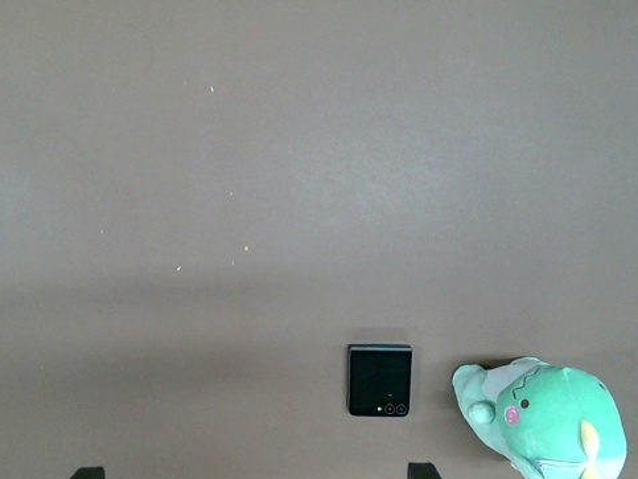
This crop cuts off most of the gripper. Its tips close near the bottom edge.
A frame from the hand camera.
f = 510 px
How far laterally do the gripper fingers have to travel to be aligned with the black phone at pixel (377, 368)? I need it in centimeters.

11.3 to the right

Forward distance along the gripper's pointing direction, fingertips to the toy at pixel (542, 414)? I need it in centimeters. Number only.

25.5

For alignment with the toy at pixel (542, 414), is a left correction of the hand required? (yes/no)

No.

how much further does the gripper need to advance to be level with the black phone at pixel (377, 368)
I need it in centimeters. Number only.

41.5

